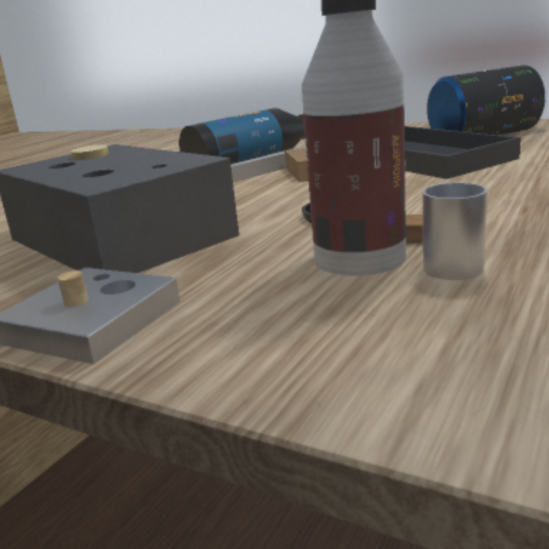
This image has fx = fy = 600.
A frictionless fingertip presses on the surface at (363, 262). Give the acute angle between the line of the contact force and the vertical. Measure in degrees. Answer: 90
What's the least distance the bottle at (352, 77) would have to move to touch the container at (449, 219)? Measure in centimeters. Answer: 1.3
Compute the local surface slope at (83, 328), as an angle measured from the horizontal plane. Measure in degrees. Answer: 1
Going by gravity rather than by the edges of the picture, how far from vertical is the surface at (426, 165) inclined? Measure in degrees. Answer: 0
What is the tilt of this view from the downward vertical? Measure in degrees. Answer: 68
